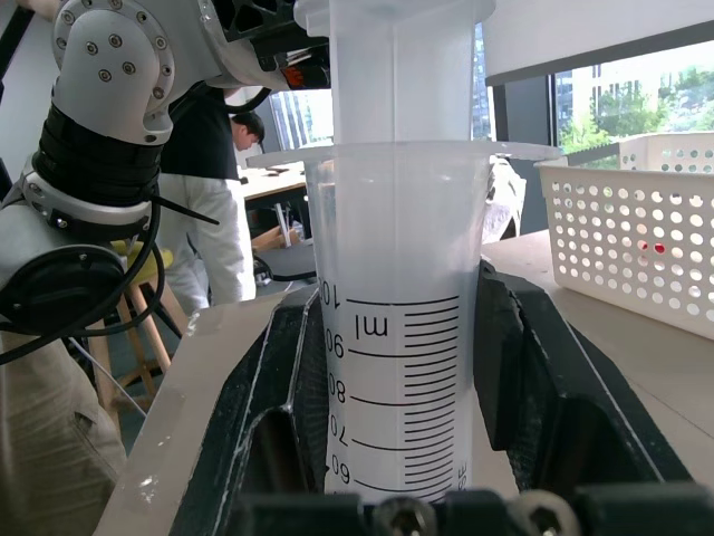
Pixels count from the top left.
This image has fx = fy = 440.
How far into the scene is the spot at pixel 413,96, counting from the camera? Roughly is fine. 0.07 m or so.
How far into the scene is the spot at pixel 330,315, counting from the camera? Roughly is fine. 0.08 m or so.
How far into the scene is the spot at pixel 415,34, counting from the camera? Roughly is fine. 0.07 m or so.
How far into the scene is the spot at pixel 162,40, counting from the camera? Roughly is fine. 0.19 m or so.
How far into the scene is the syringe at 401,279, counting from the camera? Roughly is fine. 0.08 m or so.
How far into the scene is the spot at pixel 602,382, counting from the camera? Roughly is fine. 0.06 m or so.
